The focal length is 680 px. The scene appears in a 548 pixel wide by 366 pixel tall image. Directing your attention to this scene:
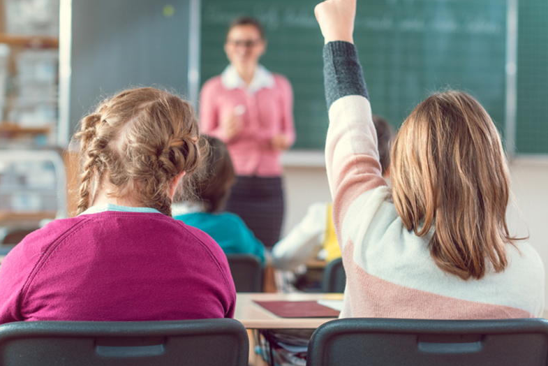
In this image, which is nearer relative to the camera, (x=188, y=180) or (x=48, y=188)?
(x=188, y=180)

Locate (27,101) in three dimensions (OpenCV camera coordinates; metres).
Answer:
(-1.50, -0.50, 4.11)

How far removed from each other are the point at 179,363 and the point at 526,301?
58cm

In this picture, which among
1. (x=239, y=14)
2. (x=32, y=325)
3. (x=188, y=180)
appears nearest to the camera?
(x=32, y=325)

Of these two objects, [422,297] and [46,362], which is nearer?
[46,362]

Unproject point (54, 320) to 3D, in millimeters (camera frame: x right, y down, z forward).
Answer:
(-311, 194, 961)

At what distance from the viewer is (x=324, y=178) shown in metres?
4.48

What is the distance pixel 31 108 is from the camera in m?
4.13

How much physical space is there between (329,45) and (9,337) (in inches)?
30.4

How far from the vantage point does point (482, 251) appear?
3.53 ft

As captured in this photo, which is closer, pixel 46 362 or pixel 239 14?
pixel 46 362

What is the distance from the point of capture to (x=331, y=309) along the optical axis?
1.50 m

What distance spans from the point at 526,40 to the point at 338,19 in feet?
11.5

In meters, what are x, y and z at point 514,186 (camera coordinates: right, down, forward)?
(1.66, 0.03, 4.69)

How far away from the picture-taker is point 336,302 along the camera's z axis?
162 cm

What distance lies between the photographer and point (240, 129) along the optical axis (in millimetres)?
3589

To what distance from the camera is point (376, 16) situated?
14.2 feet

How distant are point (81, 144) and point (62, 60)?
105 inches

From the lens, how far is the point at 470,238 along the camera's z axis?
1.06 meters

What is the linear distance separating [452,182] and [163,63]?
315cm

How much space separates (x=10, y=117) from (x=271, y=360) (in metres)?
3.03

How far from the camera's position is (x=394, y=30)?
4345 mm

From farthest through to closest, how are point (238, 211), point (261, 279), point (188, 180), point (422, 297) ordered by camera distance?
point (238, 211), point (261, 279), point (188, 180), point (422, 297)
